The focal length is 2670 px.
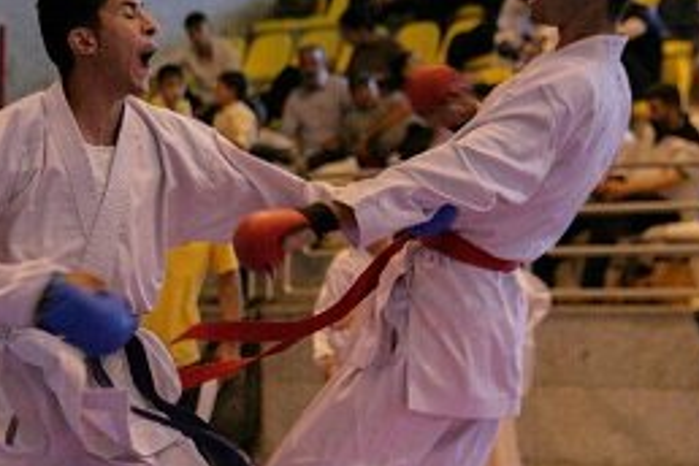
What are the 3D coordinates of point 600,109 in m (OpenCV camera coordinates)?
(0.49, -0.24, 5.29)

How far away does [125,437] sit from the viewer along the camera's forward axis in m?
4.98

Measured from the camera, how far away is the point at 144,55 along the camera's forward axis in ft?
17.0

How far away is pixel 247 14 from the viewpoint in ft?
71.3

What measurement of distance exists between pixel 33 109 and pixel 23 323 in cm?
50

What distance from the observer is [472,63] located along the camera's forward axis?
60.1 ft

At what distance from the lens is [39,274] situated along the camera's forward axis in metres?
4.82

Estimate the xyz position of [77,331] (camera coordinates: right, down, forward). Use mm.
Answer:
(-488, 177, 4776)

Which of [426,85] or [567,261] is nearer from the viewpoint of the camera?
[426,85]

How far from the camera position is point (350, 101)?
57.5ft

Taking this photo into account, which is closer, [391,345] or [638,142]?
[391,345]

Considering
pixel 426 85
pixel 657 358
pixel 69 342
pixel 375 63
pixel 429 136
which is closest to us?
pixel 69 342

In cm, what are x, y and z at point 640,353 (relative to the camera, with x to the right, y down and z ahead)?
(157, 65, 1445)

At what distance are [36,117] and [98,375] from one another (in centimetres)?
52

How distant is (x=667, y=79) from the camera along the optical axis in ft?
56.1

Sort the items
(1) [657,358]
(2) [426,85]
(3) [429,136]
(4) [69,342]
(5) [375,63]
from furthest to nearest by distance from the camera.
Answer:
(5) [375,63] > (1) [657,358] > (3) [429,136] > (2) [426,85] > (4) [69,342]

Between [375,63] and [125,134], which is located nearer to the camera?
[125,134]

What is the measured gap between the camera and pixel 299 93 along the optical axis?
58.2ft

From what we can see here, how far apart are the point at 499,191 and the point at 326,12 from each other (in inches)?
645

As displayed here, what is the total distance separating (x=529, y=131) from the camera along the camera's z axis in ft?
17.0

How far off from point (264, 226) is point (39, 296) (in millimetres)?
439

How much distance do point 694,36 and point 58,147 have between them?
486 inches

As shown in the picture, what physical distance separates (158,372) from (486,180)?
0.73m
